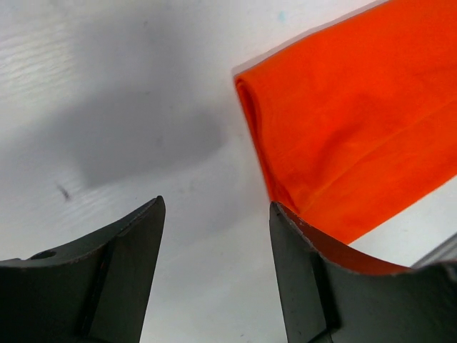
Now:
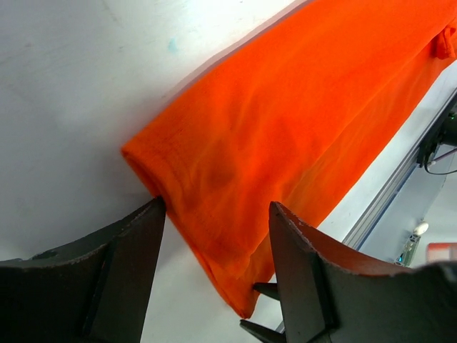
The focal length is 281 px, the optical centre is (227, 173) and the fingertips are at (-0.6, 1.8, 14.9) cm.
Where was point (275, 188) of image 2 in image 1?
[344, 148]
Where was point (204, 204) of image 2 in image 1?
[284, 143]
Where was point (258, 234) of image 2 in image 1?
[324, 181]
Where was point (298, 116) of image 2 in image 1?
[375, 95]
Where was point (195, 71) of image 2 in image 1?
[294, 37]
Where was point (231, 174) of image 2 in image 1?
[309, 125]
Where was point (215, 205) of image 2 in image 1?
[292, 147]
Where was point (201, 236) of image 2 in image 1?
[276, 167]
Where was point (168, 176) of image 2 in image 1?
[265, 104]
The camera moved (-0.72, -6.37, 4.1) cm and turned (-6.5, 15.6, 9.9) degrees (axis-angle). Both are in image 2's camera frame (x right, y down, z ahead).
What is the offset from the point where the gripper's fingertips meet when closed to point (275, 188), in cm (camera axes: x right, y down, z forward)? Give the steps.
In image 1: (344, 148)
Lens distortion: small
Without the rotation = (344, 148) rotated by (6.5, -15.6, -9.9) degrees = (255, 106)
Disparity in y = 106 - 188 = -82 px
Pixels from centre = 106 - 173 = -67 px
Depth = (focal length * move down - pixels from centre * move ahead) / disparity = (281 * (-6.37) - (-67) * 4.1) / (-82) = (-1789.97 - (-274.7)) / (-82) = -1515.27 / (-82) = 18.5 cm
Right of the camera = (x - centre x) * depth / focal length = (275 - 227) * 18.5 / 281 = 3.2 cm
Down from the camera = (y - centre y) * depth / focal length = (188 - 173) * 18.5 / 281 = 1.0 cm
From the fingertips = (right, down, depth) - fingertips = (3.2, 1.0, 18.5) - (-0.6, 1.8, 14.9) = (3.8, -0.8, 3.6) cm
If I closed now, would that point be between the fingertips? no
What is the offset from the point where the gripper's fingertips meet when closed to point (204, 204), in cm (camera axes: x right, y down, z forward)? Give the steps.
In image 1: (284, 143)
Lens distortion: small
Without the rotation = (284, 143) rotated by (6.5, -15.6, -9.9) degrees = (199, 108)
Disparity in y = 108 - 204 = -96 px
Pixels from centre = 108 - 173 = -65 px
Depth = (focal length * move down - pixels from centre * move ahead) / disparity = (281 * (-6.37) - (-65) * 4.1) / (-96) = (-1789.97 - (-266.5)) / (-96) = -1523.47 / (-96) = 15.9 cm
Right of the camera = (x - centre x) * depth / focal length = (204 - 227) * 15.9 / 281 = -1.3 cm
Down from the camera = (y - centre y) * depth / focal length = (204 - 173) * 15.9 / 281 = 1.8 cm
From the fingertips = (right, down, depth) - fingertips = (-1.3, 1.8, 15.9) - (-0.6, 1.8, 14.9) = (-0.7, 0.0, 1.0) cm
If I closed now, would that point be between the fingertips? maybe
